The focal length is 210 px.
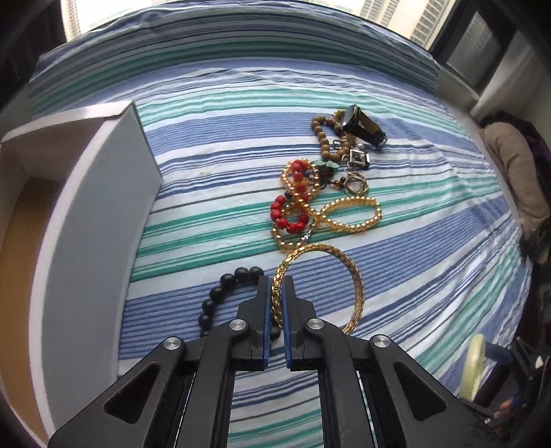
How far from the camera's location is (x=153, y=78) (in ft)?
0.891

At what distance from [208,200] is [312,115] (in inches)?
7.67

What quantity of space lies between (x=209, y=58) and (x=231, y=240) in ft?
1.257

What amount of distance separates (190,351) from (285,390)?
0.122 m

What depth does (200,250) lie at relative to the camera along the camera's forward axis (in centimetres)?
17.8

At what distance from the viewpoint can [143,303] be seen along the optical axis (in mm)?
151

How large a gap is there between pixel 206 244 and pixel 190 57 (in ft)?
1.266

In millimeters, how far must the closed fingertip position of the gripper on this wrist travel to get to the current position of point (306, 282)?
60

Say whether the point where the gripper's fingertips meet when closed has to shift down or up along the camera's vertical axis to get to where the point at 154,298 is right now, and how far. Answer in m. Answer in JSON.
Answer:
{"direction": "down", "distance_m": 0.025}

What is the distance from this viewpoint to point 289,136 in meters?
0.245

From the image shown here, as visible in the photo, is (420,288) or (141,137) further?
(420,288)

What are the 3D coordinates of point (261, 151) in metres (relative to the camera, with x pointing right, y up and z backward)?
(-0.014, 0.087, -0.229)

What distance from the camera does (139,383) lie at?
48 millimetres

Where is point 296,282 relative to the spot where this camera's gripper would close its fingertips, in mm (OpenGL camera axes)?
(20, -12, -50)

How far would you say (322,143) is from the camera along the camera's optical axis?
0.242m

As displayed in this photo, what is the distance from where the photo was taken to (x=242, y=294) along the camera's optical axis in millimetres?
170

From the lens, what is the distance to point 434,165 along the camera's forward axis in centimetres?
28.7

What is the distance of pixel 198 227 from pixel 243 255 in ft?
0.160

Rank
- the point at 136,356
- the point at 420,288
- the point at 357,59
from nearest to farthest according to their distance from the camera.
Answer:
the point at 136,356, the point at 420,288, the point at 357,59

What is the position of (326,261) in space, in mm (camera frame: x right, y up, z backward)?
(49, -30, -192)

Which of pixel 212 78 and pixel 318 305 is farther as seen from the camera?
pixel 212 78

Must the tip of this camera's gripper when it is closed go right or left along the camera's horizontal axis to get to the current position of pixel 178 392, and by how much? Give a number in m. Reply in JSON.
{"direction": "left", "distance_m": 0.034}

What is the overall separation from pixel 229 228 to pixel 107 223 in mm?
106

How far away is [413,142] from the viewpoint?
30.1 centimetres

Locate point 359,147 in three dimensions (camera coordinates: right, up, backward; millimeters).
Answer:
(113, 107, -252)

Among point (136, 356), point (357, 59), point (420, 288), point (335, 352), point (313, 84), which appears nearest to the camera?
point (335, 352)

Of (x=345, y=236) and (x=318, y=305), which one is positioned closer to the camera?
(x=318, y=305)
